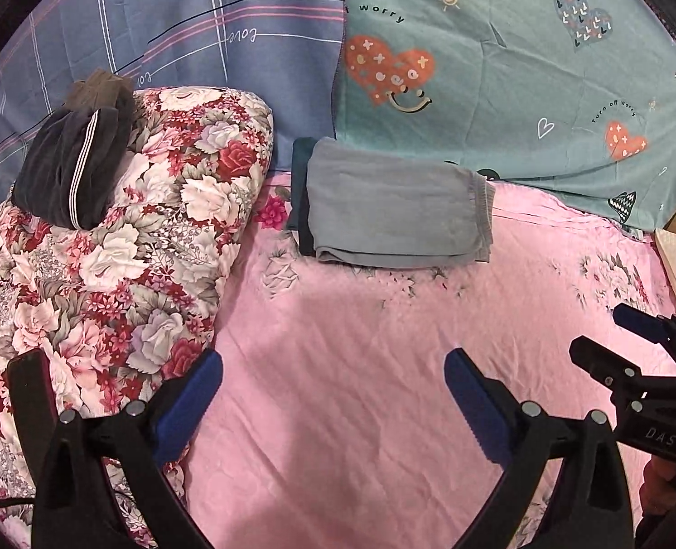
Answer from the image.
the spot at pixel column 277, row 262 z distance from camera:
38.1 cm
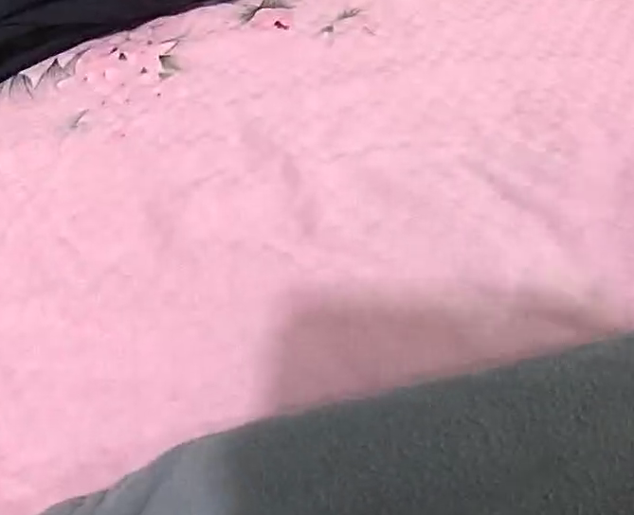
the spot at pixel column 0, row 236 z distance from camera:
20.0 cm
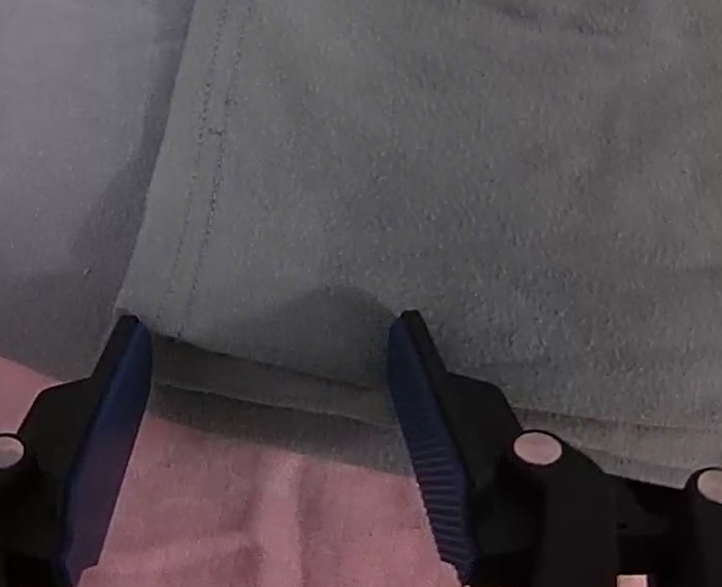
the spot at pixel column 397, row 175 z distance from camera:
13.9 cm
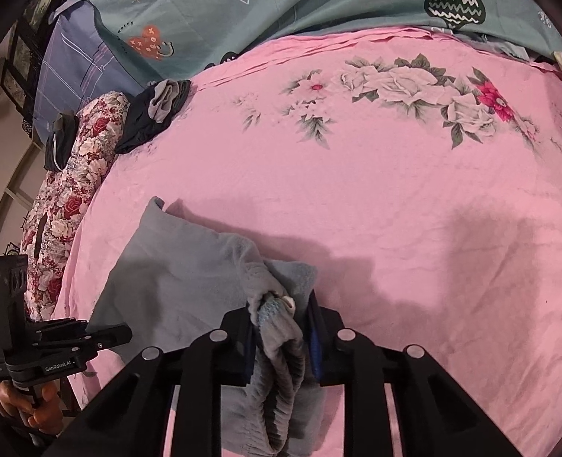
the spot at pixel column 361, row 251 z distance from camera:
15.2 cm
